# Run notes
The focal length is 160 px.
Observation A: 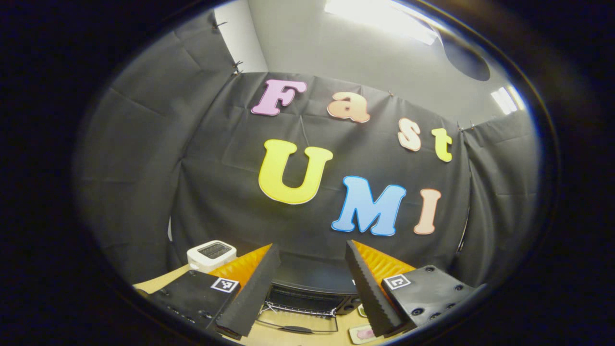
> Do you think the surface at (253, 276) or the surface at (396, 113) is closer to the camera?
surface at (253, 276)
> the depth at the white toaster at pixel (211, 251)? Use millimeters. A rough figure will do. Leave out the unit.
458
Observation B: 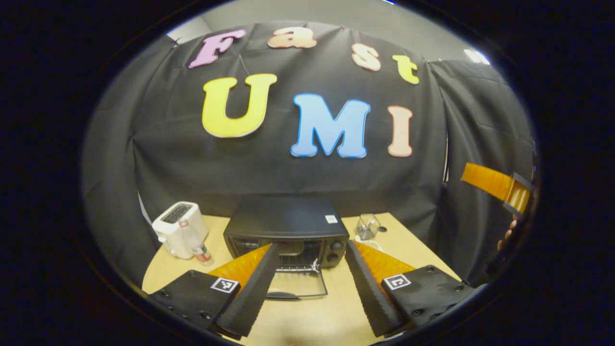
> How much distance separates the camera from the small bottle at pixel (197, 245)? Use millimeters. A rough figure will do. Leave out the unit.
331
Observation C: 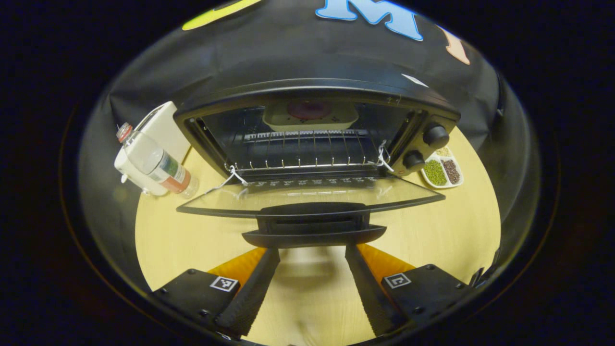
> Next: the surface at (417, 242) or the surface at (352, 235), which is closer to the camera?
surface at (352, 235)
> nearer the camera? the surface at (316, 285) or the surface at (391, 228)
surface at (316, 285)
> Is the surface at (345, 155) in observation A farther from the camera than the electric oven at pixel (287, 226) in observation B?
Yes
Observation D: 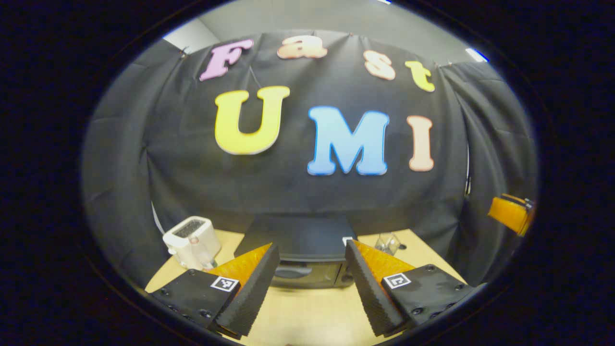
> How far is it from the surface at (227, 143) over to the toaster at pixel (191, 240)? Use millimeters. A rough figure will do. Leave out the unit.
482
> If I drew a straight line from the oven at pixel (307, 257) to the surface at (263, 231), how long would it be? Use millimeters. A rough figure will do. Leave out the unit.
178
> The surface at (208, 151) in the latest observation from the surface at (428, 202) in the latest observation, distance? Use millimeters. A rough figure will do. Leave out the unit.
1244
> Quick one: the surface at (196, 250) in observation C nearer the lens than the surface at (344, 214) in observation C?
No
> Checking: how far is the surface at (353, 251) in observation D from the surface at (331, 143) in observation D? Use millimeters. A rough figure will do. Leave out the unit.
582
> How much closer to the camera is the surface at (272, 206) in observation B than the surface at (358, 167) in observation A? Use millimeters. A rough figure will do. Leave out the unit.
248
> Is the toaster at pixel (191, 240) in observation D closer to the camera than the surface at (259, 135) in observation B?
Yes
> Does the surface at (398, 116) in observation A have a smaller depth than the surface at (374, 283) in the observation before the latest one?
No
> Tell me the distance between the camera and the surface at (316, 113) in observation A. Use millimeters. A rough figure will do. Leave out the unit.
819
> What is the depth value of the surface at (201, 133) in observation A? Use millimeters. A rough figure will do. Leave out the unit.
756
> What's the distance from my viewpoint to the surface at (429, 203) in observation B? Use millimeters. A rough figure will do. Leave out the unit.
868
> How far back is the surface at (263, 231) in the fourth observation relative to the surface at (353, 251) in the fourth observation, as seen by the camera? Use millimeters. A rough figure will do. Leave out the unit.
305
